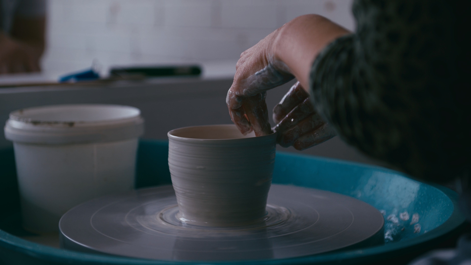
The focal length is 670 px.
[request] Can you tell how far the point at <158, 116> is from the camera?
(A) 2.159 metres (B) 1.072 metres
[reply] B
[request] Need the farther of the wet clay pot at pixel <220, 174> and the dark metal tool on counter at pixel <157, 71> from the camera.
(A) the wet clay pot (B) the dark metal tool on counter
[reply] B
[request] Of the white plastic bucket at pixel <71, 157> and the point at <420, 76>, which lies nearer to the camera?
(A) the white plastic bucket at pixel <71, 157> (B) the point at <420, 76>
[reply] B
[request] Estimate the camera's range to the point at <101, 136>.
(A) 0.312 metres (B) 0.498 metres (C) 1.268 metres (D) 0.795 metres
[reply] D
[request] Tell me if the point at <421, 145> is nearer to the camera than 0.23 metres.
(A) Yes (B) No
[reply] B
